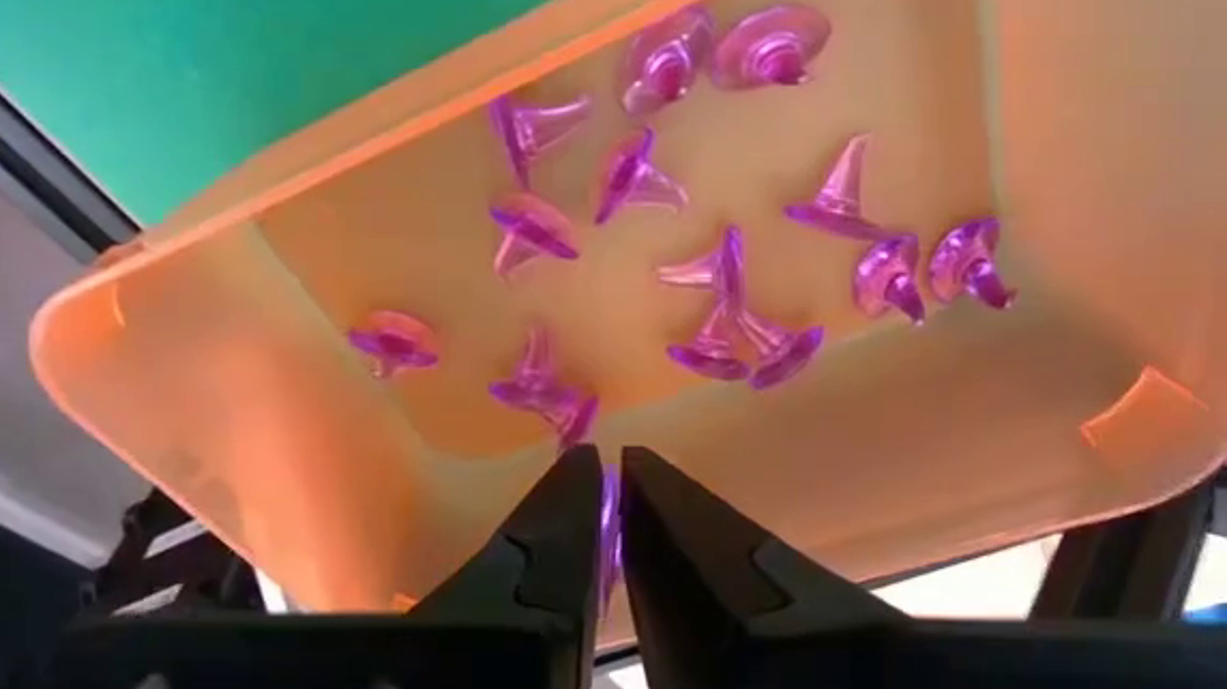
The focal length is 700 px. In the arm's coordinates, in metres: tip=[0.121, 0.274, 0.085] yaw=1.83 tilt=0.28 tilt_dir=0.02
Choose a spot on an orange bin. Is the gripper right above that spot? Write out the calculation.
Orange bin: at (286, 398)
Going straight down, the gripper lands at: (608, 241)
Gap right in the picture ≈ -0.082 m
Gap up in the picture ≈ -0.036 m
Picture right, in the arm's axes = (cos(yaw), sin(yaw)) = (cos(1.83), sin(1.83)) = (-0.256, 0.967)
Picture up, in the arm's axes = (-sin(yaw), cos(yaw)) = (-0.967, -0.256)
Move = gap right * picture right + gap up * picture up = -0.082 * (-0.256, 0.967) + (-0.036) * (-0.967, -0.256) = (0.056, -0.070) m
Goal = tip + move = (0.121, 0.274) + (0.056, -0.070) = (0.177, 0.204) m
Distance to move = sqrt(0.056^2 + (-0.070)^2) = 0.090 m
Lined up (within 0.02 m)? 0.090 >= 0.02, so no
